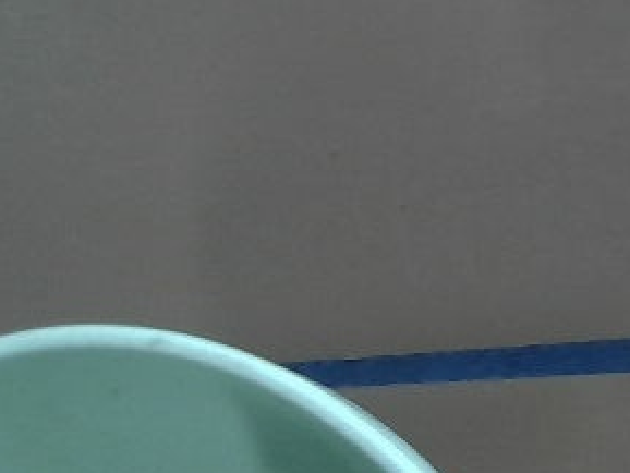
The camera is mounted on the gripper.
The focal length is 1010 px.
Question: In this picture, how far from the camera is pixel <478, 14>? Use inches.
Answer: 12.6

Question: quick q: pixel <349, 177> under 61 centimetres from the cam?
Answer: Yes.

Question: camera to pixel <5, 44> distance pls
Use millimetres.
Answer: 427

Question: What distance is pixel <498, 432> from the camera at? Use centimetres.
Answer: 30.7

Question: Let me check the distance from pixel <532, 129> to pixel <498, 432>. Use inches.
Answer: 3.7

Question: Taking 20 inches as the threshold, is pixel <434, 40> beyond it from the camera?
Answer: No.

